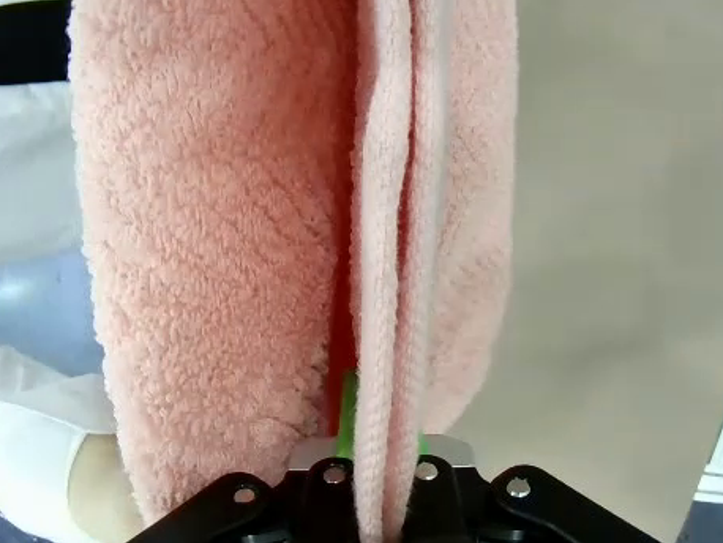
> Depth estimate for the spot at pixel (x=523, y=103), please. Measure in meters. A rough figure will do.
0.47 m
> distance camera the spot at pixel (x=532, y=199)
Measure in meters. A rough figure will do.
0.49 m
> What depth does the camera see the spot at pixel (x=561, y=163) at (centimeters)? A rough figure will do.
47 cm
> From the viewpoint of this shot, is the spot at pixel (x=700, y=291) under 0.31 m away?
no
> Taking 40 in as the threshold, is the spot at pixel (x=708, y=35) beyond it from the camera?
no
